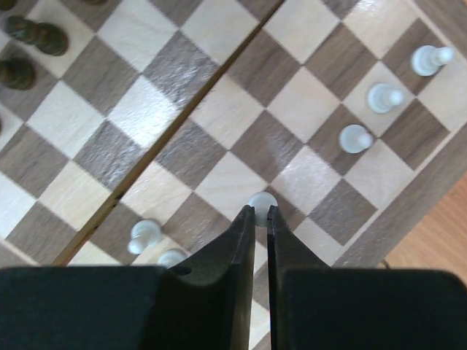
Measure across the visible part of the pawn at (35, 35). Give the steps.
Real size ~ 1.2 cm
Endpoints: (31, 45), (43, 22)
Size in the image = sqrt((43 - 31)**2 + (45 - 22)**2) = 26 px
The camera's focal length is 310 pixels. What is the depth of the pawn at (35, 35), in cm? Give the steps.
Distance from the camera = focal length * real size / size in the image = 310 * 1.2 / 26 = 14.3 cm
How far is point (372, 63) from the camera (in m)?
0.170
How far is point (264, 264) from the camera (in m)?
0.079
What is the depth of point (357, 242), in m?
0.189
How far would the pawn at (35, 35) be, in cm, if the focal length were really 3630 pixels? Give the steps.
Distance from the camera = focal length * real size / size in the image = 3630 * 1.2 / 26 = 167.5 cm
